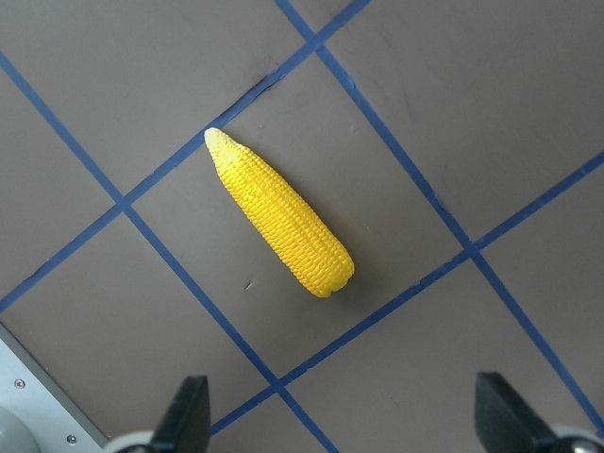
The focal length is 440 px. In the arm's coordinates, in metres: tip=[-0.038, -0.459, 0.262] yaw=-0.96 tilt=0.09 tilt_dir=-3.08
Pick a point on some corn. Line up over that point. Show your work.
Corn: at (288, 224)
Where the gripper would land: (330, 247)
Offset right in the image: about -0.036 m
Offset up in the image: about 0.022 m
Image right, in the arm's axes = (cos(yaw), sin(yaw)) = (cos(-0.96), sin(-0.96)) = (0.574, -0.819)
Image up, in the arm's axes = (-sin(yaw), cos(yaw)) = (0.819, 0.574)
Move = offset right * image right + offset up * image up = -0.036 * (0.574, -0.819) + 0.022 * (0.819, 0.574) = (-0.003, 0.042) m
Target = tip + move = (-0.038, -0.459) + (-0.003, 0.042) = (-0.041, -0.417) m
Distance to move = sqrt((-0.003)^2 + 0.042^2) = 0.042 m
Lined up already (within 0.02 m)? 0.042 >= 0.02, so no
